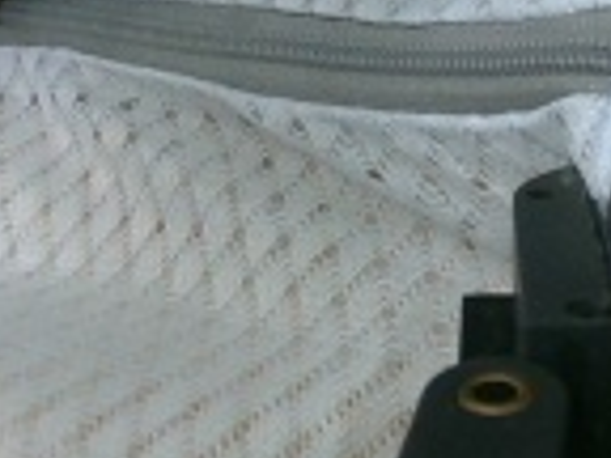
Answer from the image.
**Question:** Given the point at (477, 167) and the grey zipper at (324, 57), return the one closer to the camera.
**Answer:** point at (477, 167)

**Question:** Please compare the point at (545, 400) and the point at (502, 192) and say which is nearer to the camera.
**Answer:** point at (545, 400)

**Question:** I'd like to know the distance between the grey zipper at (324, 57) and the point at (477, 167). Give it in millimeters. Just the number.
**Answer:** 42

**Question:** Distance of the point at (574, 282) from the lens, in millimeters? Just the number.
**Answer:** 80

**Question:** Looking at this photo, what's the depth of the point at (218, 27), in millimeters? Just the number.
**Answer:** 165

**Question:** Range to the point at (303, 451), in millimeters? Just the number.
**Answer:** 118

